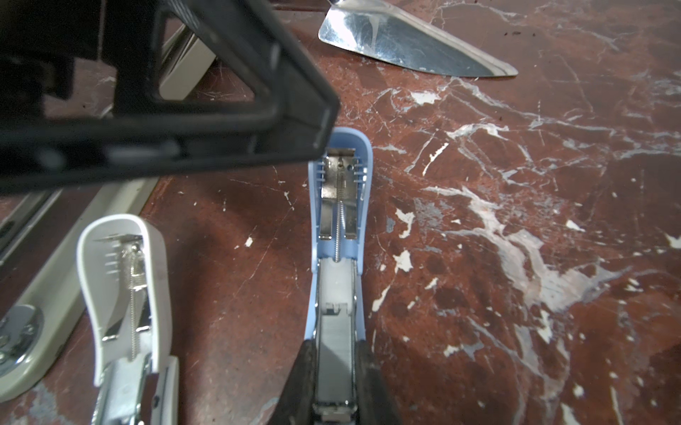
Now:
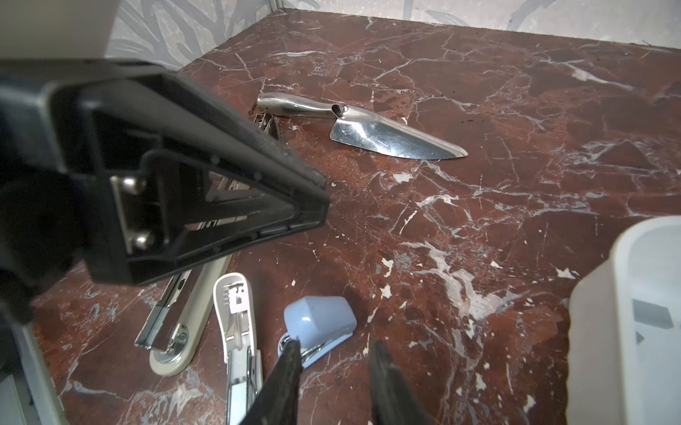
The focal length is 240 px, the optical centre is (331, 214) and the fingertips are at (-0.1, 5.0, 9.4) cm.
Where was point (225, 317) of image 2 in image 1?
[108, 297]
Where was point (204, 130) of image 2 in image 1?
out of view
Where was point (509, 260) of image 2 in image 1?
[594, 219]
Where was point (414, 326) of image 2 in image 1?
[452, 320]
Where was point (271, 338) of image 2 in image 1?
[203, 334]
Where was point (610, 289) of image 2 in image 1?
out of view
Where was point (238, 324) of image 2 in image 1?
[137, 309]
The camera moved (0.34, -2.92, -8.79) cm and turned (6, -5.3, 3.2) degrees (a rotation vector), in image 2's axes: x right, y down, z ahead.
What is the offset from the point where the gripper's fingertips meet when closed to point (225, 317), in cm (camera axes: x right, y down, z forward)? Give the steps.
Match in image 1: (108, 297)
Lens distortion: small
Without the rotation = (108, 297) rotated by (-6, 5.3, -3.2) degrees = (143, 330)
Disparity in x = 143 - 225 = -82 px
Pixels from centre = 143 - 331 = -188 px
Depth = (focal length · move right - pixels from centre · move ahead) / disparity = (240 · 0.34 - (-188) · (-8.79)) / (-82) = (81.6 - 1652.52) / (-82) = -1570.92 / (-82) = 19.2 cm
Right of the camera ≈ -8.5 cm
Down from the camera ≈ 7.7 cm
Offset = (right, down, depth) - fingertips = (-8.5, 7.7, 19.2) - (-0.1, 5.0, 9.4) = (-8.4, 2.7, 9.8) cm
Is that point where the fingertips would close? no
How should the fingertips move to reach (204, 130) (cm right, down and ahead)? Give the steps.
Match in image 1: out of view, so can't triangulate
Estimated depth ≈ 8.0 cm
Right of the camera ≈ -4.2 cm
Down from the camera ≈ -2.6 cm
Offset = (right, down, depth) - fingertips = (-4.2, -2.6, 8.0) - (-0.1, 5.0, 9.4) = (-4.1, -7.6, -1.4) cm
Is that point where the fingertips would close? no
